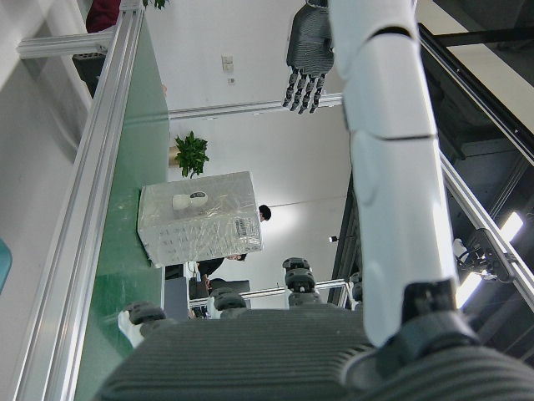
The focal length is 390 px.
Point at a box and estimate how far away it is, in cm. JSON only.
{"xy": [197, 219], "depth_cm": 61.5}
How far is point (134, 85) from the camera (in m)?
0.81
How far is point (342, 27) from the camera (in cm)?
23.5
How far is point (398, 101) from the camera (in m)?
0.21
